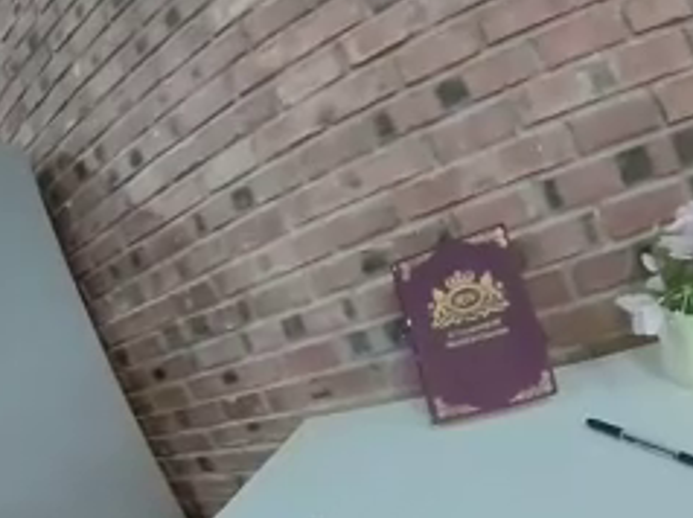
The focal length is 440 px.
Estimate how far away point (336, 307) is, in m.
0.694
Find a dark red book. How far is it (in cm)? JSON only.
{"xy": [473, 330], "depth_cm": 51.6}
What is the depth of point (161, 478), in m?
0.913
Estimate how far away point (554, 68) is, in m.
0.462
